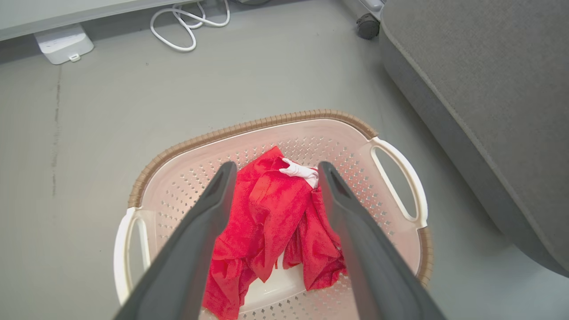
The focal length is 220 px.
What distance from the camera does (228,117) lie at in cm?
44.0

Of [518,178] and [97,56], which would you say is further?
[97,56]

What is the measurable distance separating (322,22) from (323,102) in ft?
0.90

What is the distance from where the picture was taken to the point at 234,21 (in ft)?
1.82

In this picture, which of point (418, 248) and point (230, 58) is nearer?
point (418, 248)

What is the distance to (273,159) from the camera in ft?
1.01

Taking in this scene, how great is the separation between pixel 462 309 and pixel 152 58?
0.77 m

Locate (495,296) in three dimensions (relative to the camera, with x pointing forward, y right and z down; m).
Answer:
(0.353, 0.366, 0.248)

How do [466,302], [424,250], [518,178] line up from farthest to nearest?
[466,302] > [518,178] > [424,250]

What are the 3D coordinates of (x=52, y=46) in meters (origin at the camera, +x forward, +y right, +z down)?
(0.423, -0.489, -0.227)

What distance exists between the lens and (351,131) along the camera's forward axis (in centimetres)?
28.7

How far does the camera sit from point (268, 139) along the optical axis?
294 mm

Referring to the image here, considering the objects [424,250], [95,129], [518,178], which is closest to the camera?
[424,250]

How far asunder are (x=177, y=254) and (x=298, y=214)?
22.4cm

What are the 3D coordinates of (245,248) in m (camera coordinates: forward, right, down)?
(0.275, -0.051, 0.120)

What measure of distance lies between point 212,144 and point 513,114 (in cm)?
39.1

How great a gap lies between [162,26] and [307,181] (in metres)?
0.53

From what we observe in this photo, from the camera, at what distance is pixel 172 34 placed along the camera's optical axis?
51.1 centimetres

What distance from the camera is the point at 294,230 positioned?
0.908 ft

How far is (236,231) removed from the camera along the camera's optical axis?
0.913 ft

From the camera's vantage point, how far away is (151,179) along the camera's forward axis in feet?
0.74

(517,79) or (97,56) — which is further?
(97,56)

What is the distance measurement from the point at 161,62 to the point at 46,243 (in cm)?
39.2
